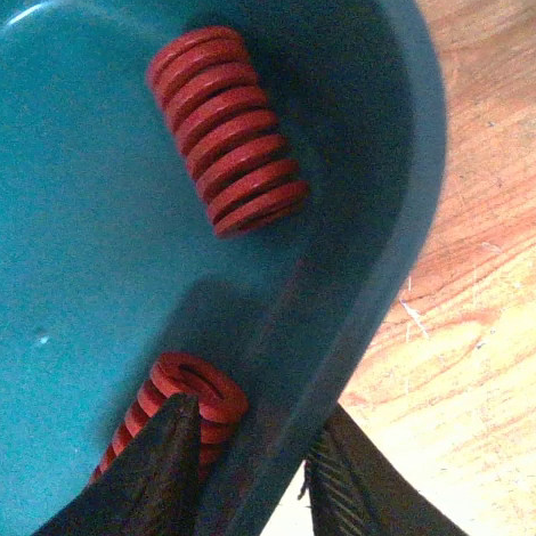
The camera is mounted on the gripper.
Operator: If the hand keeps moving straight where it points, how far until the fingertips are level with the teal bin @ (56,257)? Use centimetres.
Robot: 6 centimetres or so.
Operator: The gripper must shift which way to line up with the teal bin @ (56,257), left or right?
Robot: My answer: left.
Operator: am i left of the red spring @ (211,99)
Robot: No
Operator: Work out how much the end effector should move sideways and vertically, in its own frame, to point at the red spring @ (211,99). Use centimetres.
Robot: Move 1 centimetre to the left and 6 centimetres up.
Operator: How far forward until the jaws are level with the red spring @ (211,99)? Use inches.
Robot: 2 inches or so.
